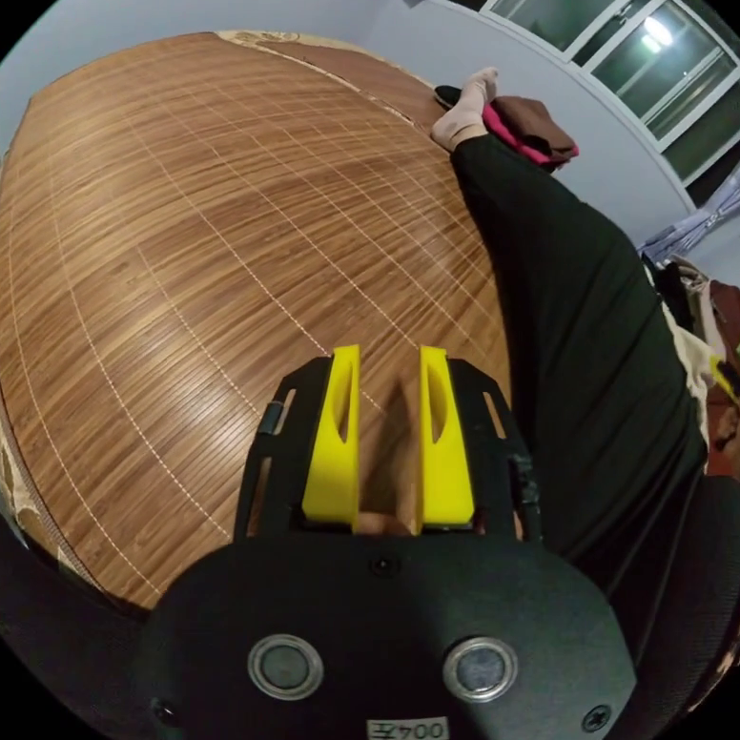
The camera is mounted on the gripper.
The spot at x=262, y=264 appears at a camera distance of 216 mm.
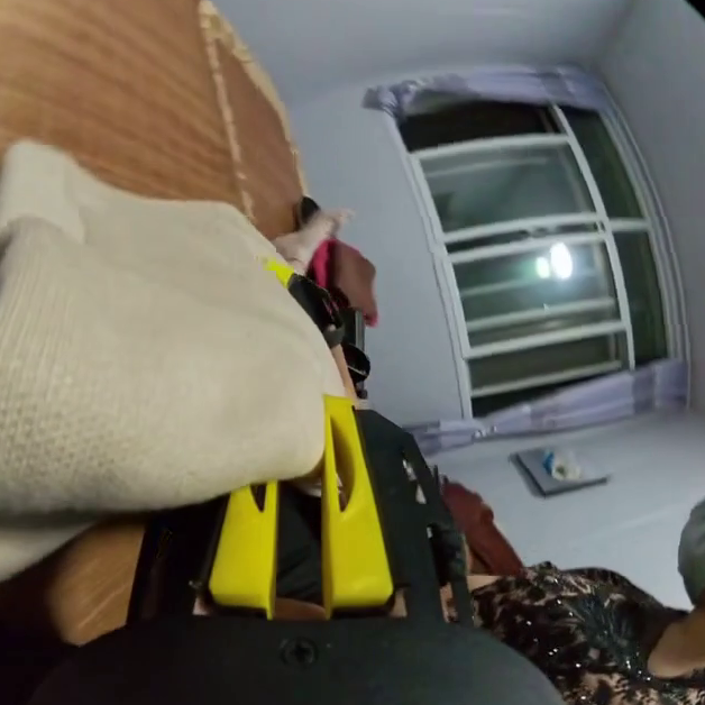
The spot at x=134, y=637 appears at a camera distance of 32 mm.
